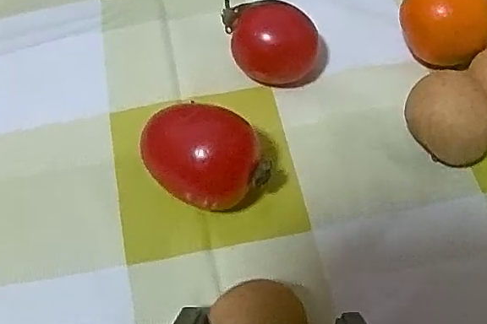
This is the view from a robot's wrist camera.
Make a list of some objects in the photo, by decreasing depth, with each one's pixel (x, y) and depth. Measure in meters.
red tomato: [273, 42]; 0.201 m
red tomato: [209, 157]; 0.173 m

